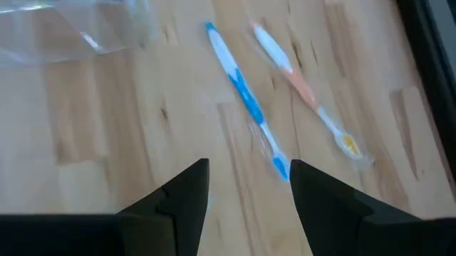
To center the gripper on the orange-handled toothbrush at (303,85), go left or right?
right
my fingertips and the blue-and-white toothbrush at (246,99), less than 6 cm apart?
no
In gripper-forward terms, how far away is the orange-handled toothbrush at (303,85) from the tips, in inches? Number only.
6.1
